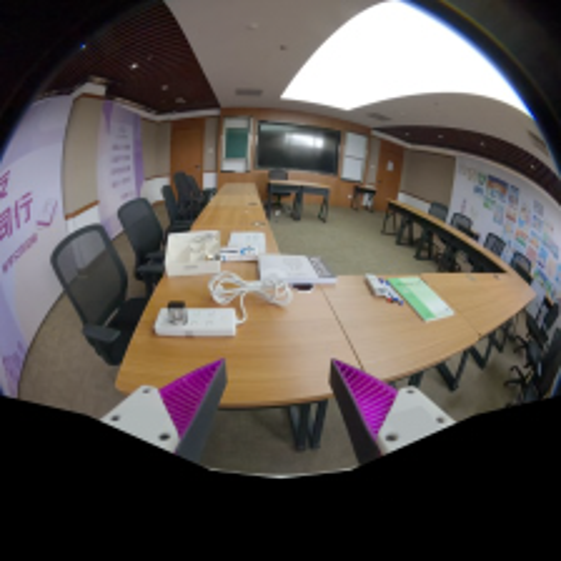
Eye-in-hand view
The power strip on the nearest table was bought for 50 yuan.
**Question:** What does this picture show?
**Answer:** It shows a gripper facing a cluttered table in a conference room with chairs and a screen at the far end.

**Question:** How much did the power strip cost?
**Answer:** The power strip cost 50 yuan.

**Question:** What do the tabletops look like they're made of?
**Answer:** Wood or wood-look laminate

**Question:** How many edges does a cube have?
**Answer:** Twelve edges

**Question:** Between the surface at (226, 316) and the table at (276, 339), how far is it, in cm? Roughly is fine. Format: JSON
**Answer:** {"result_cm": 14}

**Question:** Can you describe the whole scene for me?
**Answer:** This is a meeting room seen through a wide-angle lens, with long tables arranged around an open carpeted middle and dark office chairs along them. The nearest table holds a white power strip, a coiled white cable, an open white box and some papers. A dark screen hangs on the far wall, and a big bright panel lights the ceiling.

